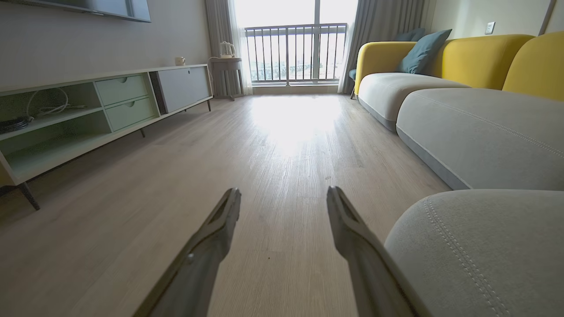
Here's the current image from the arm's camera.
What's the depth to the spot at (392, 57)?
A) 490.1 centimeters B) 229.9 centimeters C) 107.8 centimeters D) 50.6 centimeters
B)
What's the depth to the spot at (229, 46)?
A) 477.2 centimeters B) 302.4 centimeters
B)
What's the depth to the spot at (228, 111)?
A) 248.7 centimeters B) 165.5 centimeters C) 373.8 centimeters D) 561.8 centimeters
A)
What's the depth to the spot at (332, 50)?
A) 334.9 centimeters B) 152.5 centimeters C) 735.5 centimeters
A)
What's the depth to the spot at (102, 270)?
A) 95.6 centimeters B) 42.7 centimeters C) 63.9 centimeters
C)
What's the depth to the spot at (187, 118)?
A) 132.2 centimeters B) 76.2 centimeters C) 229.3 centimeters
C)
